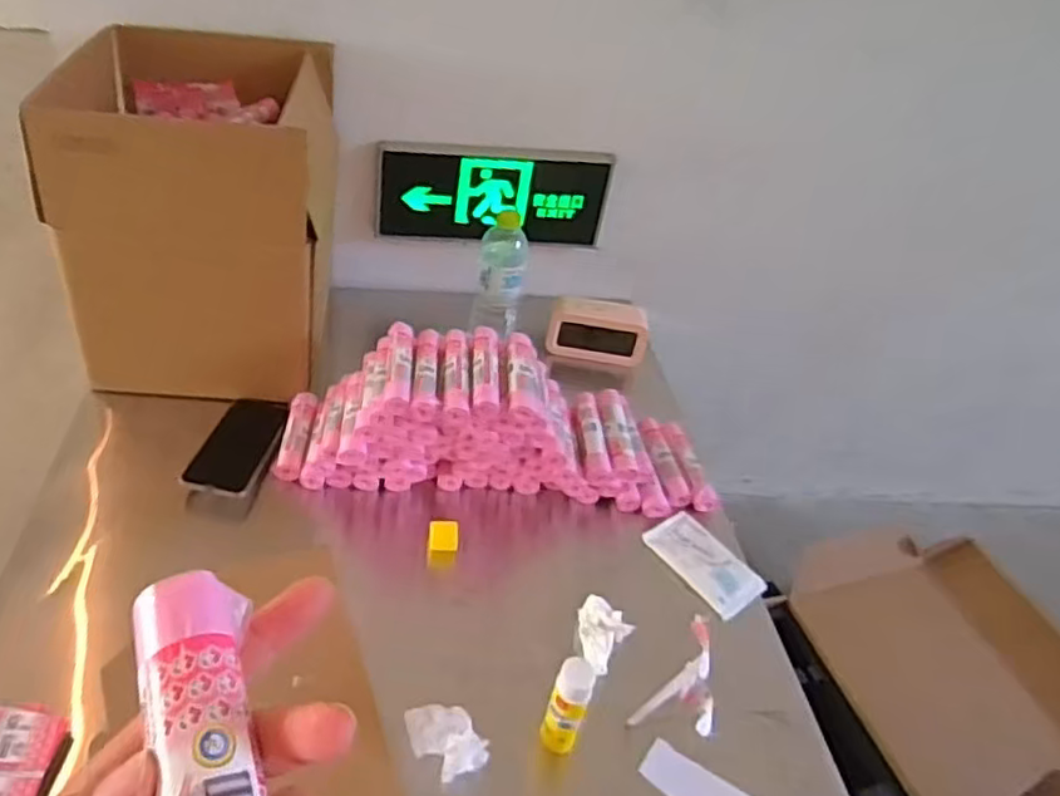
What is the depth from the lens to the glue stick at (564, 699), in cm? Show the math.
Opposite edges: (582, 657), (553, 754)
Actual size parallel to the image plane ≈ 8.7 cm
Size in pixels = sqrt((582 - 553)^2 + (754 - 657)^2) = 101 px
Focal length ≈ 760 px
Depth = focal length * actual size / size in pixels = 760 * 8.7 / 101 = 65.5 cm
